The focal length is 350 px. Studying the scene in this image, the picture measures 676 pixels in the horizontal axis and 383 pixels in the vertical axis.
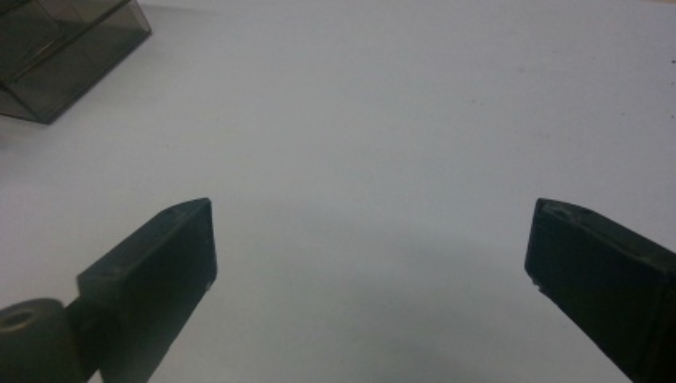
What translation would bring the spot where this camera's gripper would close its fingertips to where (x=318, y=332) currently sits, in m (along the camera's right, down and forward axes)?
(-0.017, 0.056, 0.040)

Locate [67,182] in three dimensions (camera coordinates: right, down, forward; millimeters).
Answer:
(-174, -5, 221)

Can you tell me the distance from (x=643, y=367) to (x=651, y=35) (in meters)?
0.303

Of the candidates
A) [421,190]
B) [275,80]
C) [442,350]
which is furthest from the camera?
[275,80]

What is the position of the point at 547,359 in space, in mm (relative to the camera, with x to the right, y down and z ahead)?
(84, 67, 137)

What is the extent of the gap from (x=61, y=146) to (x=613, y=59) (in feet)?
1.305

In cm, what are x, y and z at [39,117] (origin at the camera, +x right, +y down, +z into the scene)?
(-21.9, -5.4, 25.2)

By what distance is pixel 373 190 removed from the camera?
0.196 metres

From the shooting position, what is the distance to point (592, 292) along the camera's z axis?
0.073 m

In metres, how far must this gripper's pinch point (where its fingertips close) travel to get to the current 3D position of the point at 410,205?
0.081

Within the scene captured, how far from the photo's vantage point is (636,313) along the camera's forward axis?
0.209 feet

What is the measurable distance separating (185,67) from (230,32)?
59mm

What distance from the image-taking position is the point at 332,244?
17.7cm

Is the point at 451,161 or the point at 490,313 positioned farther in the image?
the point at 451,161

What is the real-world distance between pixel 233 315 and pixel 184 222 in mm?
101

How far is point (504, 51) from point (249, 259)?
0.239m

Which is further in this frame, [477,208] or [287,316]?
[477,208]

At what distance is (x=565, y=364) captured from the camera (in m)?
0.136

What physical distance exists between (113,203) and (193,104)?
0.303 ft

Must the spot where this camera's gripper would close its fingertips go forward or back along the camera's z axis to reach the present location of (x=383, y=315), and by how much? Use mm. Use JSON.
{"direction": "forward", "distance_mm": 42}

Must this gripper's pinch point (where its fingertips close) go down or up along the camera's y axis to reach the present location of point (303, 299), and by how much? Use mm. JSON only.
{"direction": "down", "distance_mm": 44}

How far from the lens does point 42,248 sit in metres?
0.193

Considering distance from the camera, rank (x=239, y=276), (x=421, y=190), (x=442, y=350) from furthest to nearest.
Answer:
(x=421, y=190) > (x=239, y=276) > (x=442, y=350)

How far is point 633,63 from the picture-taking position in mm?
242

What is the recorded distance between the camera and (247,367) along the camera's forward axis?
14.6 centimetres

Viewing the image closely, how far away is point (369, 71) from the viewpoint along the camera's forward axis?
26.4cm

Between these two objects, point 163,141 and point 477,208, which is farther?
point 163,141
